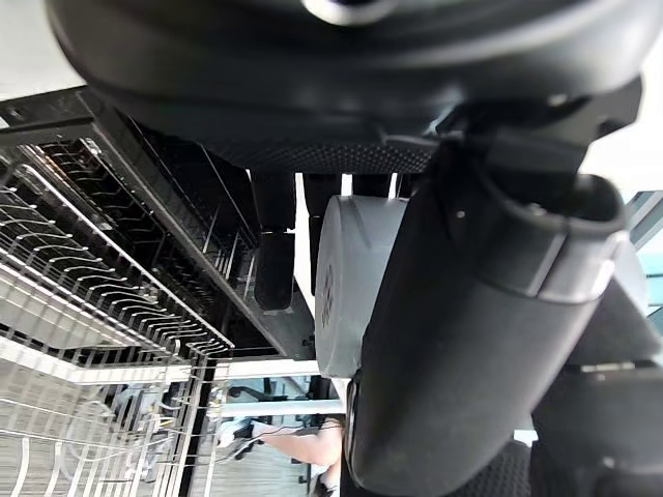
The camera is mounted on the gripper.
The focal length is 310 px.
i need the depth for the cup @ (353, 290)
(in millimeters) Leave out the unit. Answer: 91
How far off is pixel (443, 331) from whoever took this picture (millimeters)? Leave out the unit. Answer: 51
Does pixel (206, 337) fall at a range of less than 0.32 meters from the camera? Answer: No
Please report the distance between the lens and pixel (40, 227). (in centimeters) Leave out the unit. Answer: 31.3
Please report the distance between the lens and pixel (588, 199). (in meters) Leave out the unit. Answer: 0.044
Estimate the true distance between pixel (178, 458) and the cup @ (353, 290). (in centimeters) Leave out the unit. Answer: 61.4
